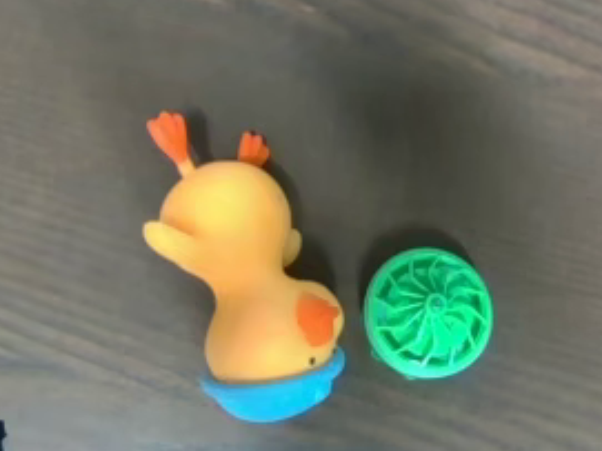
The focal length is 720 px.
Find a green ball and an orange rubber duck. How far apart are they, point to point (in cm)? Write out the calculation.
Green ball: at (429, 312), depth ≈ 28.1 cm
Orange rubber duck: at (221, 234), depth ≈ 26.8 cm
Gap in the image plane ≈ 8.5 cm
Depth gap = 28.1 - 26.8 = 1.3 cm
Total distance = √(gap in the image plane² + depth gap²) = √(8.5² + 1.3²) = 8.6 cm
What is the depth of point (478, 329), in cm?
28.5
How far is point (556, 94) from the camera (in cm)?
35.0
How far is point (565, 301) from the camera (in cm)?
32.0
